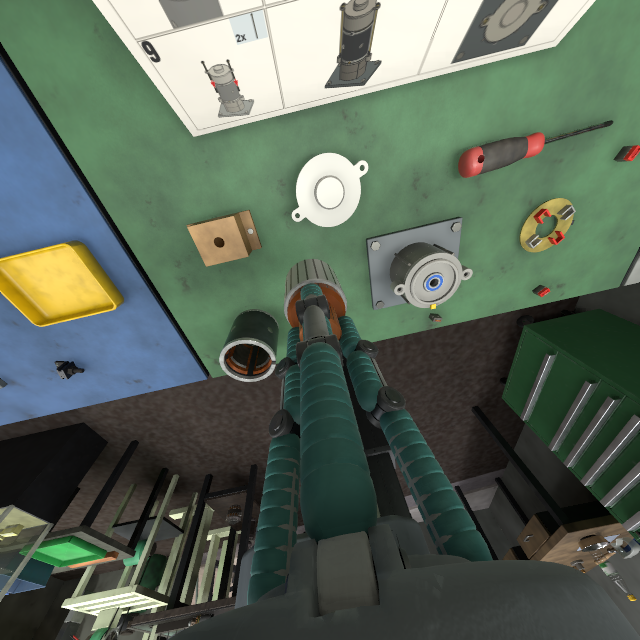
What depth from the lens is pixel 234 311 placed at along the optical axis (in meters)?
0.40

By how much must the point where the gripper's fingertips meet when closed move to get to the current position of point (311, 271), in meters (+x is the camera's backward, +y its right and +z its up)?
(-0.024, -0.007, 0.046)

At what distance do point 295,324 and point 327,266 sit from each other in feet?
0.23

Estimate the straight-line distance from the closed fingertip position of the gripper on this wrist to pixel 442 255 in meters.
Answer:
0.23

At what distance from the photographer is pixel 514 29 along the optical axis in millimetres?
233

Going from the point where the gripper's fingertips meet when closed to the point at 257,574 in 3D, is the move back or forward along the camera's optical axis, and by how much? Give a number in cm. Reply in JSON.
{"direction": "back", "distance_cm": 9.6}

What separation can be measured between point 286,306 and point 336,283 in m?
0.05

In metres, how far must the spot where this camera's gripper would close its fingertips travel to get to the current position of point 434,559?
0.14

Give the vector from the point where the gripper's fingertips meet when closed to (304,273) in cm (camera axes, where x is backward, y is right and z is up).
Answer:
(-2.3, -1.2, 4.4)

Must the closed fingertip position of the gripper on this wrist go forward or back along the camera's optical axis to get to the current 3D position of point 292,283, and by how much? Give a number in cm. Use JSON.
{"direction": "forward", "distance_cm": 2.0}

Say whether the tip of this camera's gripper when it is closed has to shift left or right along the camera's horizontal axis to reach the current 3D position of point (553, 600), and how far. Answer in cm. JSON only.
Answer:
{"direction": "right", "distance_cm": 3.3}

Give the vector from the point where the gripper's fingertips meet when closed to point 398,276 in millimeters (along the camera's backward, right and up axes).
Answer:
(-168, 116, 68)

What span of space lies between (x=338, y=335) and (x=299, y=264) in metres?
0.09

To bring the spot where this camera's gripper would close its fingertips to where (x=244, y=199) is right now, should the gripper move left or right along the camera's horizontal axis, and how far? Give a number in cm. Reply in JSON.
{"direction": "left", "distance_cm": 10.0}

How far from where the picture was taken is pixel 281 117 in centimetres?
27.5

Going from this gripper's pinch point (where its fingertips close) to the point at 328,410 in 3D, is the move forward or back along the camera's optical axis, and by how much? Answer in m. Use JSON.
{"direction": "back", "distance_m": 0.115}

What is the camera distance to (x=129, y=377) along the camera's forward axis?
1.472ft

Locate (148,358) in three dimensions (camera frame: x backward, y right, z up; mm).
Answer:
(-431, -315, -71)

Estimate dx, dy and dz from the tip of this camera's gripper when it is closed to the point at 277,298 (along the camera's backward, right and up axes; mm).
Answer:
(-218, -71, 41)

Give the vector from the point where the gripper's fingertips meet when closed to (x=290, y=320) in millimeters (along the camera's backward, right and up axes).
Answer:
(-15, -23, 4)
